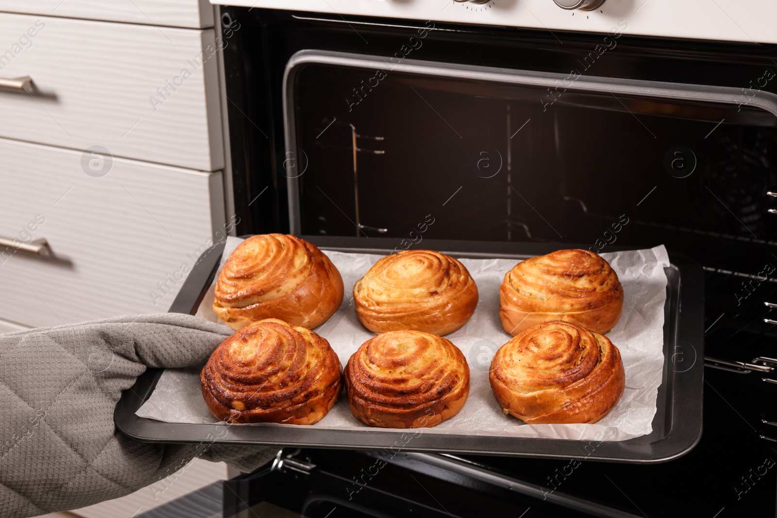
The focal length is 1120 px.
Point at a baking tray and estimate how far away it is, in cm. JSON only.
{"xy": [631, 450], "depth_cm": 72.5}
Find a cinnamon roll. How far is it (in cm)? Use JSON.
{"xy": [557, 375], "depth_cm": 78.9}
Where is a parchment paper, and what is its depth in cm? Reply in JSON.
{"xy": [478, 354], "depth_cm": 88.1}
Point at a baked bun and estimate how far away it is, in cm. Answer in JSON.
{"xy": [271, 376], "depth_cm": 80.0}
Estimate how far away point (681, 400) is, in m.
0.77
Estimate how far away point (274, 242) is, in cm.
91.9
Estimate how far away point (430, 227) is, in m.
1.07
